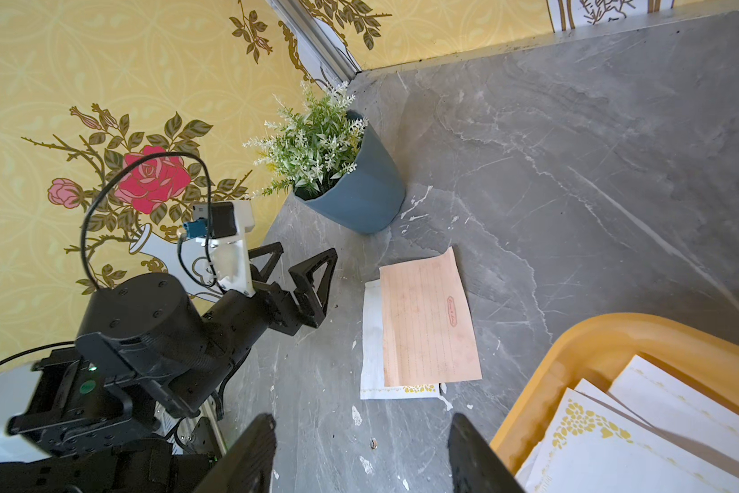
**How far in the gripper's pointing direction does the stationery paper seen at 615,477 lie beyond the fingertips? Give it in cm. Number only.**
5.8

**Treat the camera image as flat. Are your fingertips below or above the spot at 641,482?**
above

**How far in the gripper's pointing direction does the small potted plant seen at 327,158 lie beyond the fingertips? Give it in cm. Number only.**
29.3

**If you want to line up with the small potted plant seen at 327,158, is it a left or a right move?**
left

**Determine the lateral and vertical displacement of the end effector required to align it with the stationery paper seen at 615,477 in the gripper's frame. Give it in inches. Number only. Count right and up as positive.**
6.8, -4.9

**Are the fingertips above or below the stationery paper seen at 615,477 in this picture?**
above

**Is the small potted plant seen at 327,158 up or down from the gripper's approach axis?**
up

